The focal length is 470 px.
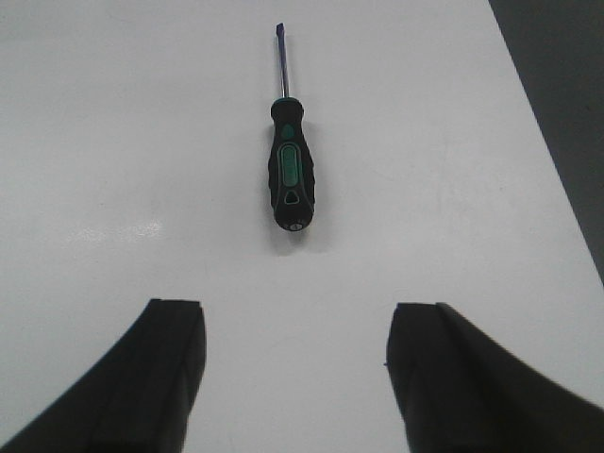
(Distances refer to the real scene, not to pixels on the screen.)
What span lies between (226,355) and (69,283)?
0.12 m

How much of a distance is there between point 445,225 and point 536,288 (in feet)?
0.21

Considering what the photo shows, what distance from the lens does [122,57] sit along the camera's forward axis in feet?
1.35

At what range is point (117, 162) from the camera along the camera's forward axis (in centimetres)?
35.5

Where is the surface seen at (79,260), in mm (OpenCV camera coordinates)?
(-148, 33, 316)

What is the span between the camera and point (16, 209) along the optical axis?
340 millimetres

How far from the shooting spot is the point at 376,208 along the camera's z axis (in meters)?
0.32

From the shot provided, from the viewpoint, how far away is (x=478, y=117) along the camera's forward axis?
13.93 inches

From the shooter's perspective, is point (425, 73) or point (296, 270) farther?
point (425, 73)

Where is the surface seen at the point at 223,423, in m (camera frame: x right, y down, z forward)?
(-0.043, 0.119, 0.264)

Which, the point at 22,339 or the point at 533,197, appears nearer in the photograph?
the point at 22,339

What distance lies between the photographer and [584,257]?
0.29 metres

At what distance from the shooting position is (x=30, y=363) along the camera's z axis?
0.936ft

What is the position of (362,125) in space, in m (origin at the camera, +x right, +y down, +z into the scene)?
(0.047, -0.065, 0.357)

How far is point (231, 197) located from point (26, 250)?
0.14 m

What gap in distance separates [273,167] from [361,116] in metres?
0.08

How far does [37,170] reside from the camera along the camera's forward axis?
35.7 cm

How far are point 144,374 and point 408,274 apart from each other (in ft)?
0.76

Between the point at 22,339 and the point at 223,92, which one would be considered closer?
the point at 22,339

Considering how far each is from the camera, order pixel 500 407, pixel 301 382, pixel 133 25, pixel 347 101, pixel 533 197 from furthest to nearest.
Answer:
pixel 133 25
pixel 347 101
pixel 533 197
pixel 301 382
pixel 500 407

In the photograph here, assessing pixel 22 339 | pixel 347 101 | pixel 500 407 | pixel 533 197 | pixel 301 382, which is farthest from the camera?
pixel 347 101

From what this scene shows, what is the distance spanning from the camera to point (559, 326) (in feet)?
0.90

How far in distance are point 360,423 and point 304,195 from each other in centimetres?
14.6
